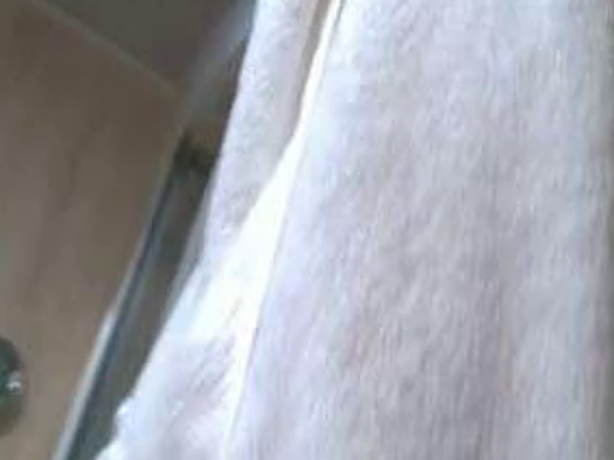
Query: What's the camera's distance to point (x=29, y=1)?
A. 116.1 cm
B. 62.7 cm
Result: A
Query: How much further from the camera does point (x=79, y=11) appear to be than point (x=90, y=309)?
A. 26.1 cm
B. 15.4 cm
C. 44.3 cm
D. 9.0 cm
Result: B
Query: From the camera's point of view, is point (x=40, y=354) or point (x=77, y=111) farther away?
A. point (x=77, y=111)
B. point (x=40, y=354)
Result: A
